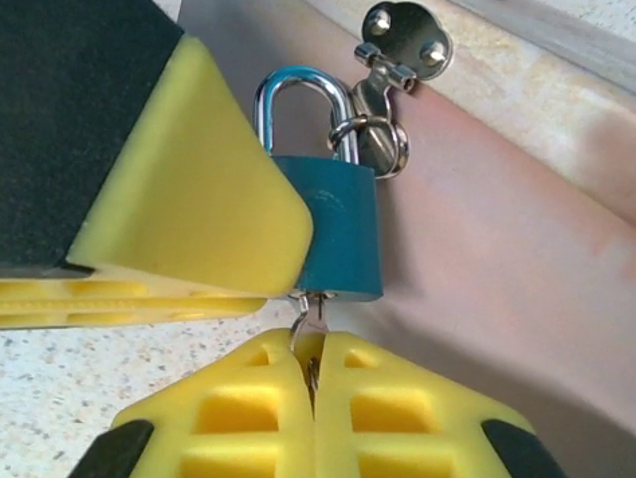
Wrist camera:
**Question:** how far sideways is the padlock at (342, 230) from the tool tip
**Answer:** 0.5 centimeters right.

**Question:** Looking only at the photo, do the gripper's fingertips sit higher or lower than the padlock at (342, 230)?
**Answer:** Lower.

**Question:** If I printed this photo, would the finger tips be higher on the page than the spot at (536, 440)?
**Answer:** Yes.

